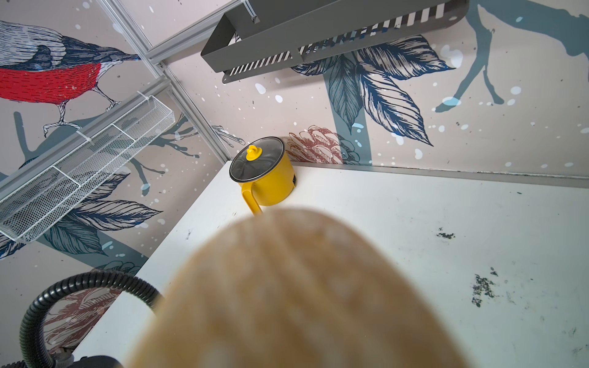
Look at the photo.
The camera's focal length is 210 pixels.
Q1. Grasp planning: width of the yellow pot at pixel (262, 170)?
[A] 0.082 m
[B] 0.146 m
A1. [B] 0.146 m

